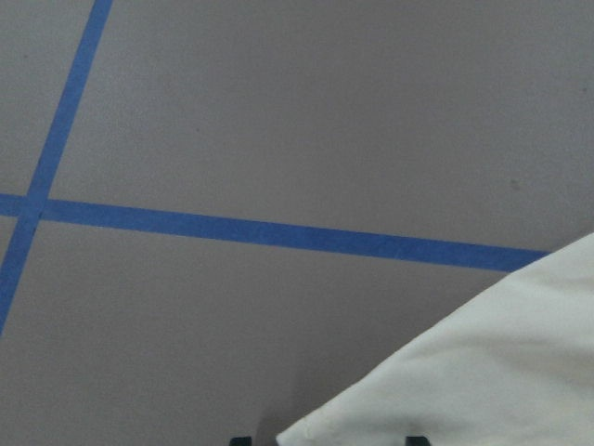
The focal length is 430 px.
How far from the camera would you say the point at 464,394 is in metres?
0.150

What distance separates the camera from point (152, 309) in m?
0.172

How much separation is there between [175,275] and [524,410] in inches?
5.43

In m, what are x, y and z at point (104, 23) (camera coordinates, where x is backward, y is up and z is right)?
(-0.221, 0.104, -0.099)

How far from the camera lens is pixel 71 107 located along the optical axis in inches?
8.10

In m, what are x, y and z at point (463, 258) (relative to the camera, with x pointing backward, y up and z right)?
(-0.172, -0.013, 0.066)

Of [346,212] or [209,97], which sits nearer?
[346,212]

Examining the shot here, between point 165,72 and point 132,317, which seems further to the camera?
point 165,72

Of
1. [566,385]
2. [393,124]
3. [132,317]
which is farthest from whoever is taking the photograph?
[393,124]

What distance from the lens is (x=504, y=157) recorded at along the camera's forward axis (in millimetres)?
184

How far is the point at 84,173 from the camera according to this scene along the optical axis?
194 mm

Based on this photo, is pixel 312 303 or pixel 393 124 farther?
pixel 393 124

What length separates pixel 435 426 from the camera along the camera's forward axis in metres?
0.148

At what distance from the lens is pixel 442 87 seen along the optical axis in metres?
0.197

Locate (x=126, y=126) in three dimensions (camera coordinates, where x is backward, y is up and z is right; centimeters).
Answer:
(-20.0, 4.6, -7.9)

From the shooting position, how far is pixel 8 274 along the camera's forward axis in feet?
0.593

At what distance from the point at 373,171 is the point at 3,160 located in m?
0.169

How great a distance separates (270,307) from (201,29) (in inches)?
5.63

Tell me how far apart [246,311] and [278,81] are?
4.24 inches

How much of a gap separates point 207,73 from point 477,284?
0.503 feet

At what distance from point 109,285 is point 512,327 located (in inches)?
6.19

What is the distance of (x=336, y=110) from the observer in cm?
19.7

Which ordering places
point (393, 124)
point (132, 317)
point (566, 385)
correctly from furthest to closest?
point (393, 124) → point (132, 317) → point (566, 385)
